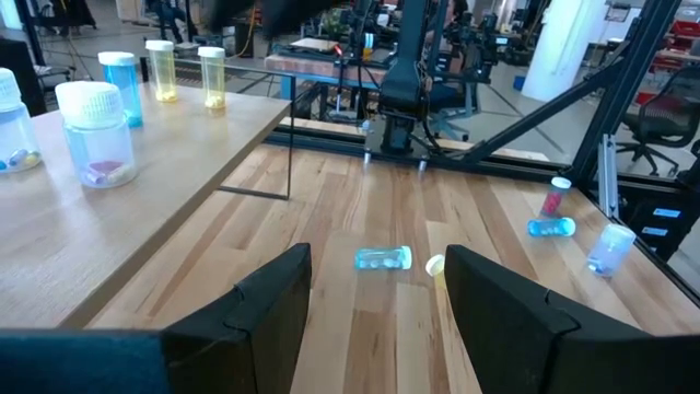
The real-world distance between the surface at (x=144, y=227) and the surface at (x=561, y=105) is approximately 670mm.
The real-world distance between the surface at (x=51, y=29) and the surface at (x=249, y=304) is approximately 5580mm.
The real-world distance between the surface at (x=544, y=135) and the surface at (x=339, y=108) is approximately 2060mm.
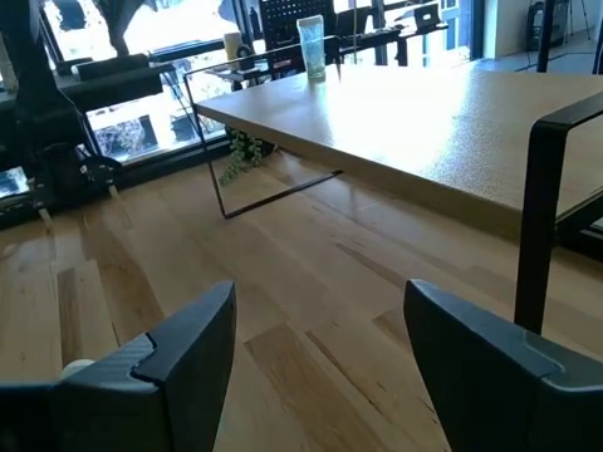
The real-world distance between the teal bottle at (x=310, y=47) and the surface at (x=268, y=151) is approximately 284mm.
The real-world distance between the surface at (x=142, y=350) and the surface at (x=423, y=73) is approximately 397mm.
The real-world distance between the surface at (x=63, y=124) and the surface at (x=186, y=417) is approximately 652mm.
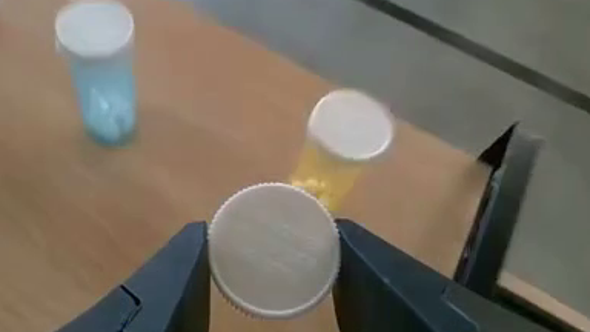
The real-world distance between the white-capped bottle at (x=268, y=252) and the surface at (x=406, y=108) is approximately 1493mm.
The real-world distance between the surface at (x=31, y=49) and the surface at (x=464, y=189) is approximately 214mm.
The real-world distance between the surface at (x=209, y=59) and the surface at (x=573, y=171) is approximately 1565mm.
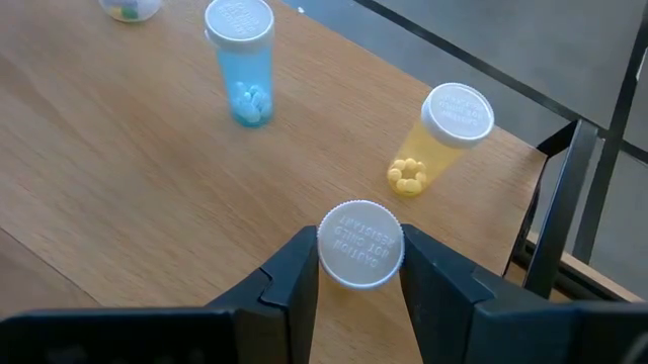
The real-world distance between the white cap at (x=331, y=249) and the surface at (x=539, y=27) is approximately 2196mm.
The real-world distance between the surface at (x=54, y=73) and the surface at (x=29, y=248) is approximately 97mm.
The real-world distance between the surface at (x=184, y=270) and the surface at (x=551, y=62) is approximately 2047mm.
